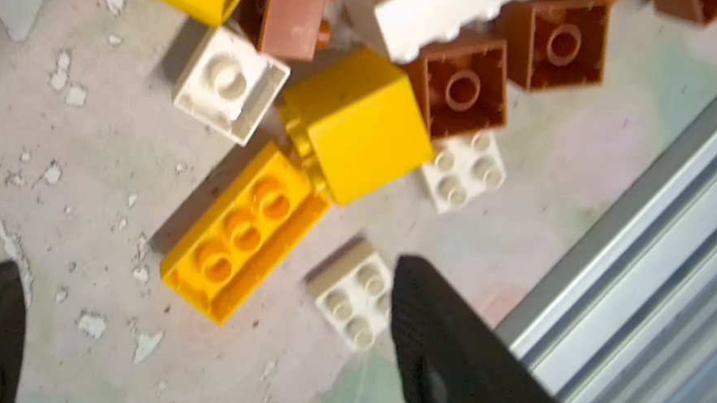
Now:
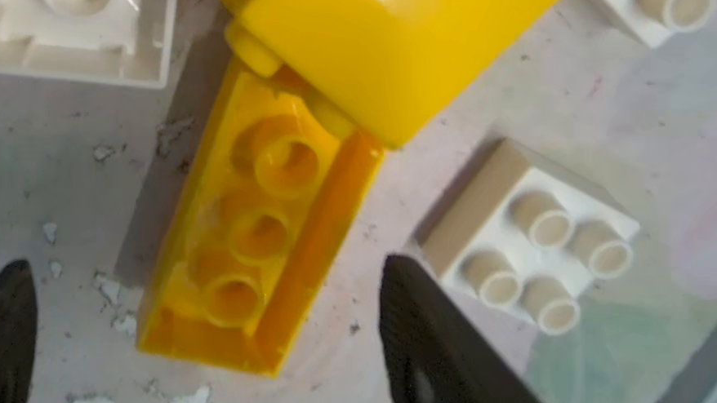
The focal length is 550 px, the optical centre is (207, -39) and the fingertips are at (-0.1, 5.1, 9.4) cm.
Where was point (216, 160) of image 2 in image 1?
[245, 189]
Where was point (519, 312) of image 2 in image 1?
[344, 333]
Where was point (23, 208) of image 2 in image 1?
[125, 181]
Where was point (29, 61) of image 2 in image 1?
[187, 106]
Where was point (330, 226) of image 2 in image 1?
[281, 244]
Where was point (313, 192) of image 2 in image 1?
[278, 224]
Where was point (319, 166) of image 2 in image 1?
[287, 211]
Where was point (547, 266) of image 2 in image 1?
[366, 311]
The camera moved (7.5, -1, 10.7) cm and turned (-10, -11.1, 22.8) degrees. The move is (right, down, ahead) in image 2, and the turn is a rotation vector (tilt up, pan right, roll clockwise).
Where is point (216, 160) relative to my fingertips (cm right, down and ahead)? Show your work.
Same point in image 1: (245, 189)
Lens distortion: small, but non-square pixels can throw off triangulation
Estimated depth ~ 10.1 cm
Right of the camera ~ 0.2 cm
Down from the camera ~ 3.4 cm
Offset = (right, down, depth) - fingertips = (0.2, 3.4, 10.1) - (-0.1, 5.1, 9.4) = (0.3, -1.7, 0.7) cm
Between the fingers? maybe
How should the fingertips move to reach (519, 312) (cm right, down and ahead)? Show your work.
Same point in image 1: (344, 333)
Lens distortion: small, but non-square pixels can throw off triangulation
Estimated depth ~ 12.4 cm
Right of the camera ~ 7.1 cm
Down from the camera ~ 7.4 cm
Offset = (right, down, depth) - fingertips = (7.1, 7.4, 12.4) - (-0.1, 5.1, 9.4) = (7.2, 2.3, 3.0) cm
Between the fingers? no
